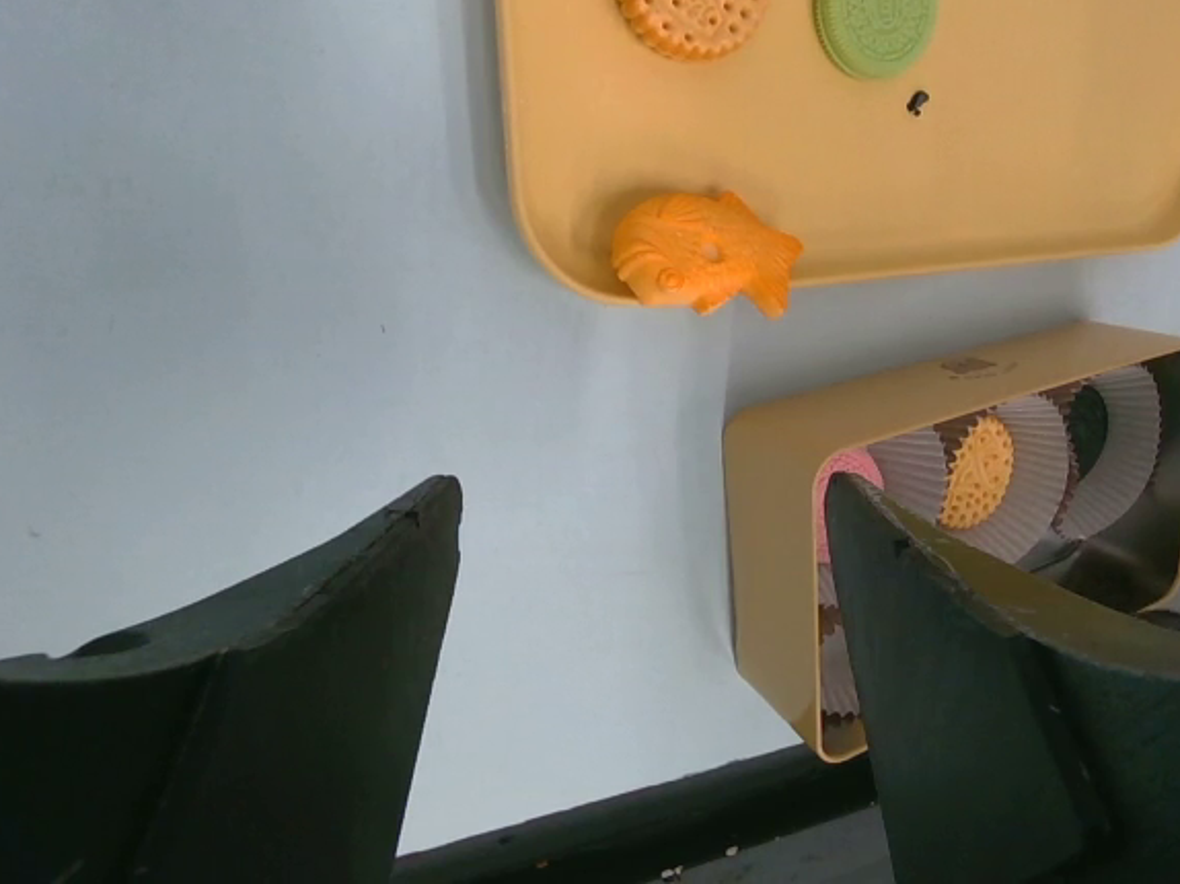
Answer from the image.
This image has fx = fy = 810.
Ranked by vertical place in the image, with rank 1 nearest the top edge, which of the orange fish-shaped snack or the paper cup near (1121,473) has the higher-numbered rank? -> the paper cup
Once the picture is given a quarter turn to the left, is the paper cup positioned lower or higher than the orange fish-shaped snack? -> higher
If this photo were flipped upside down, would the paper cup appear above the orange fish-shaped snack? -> yes
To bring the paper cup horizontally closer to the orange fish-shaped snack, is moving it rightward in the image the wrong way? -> yes
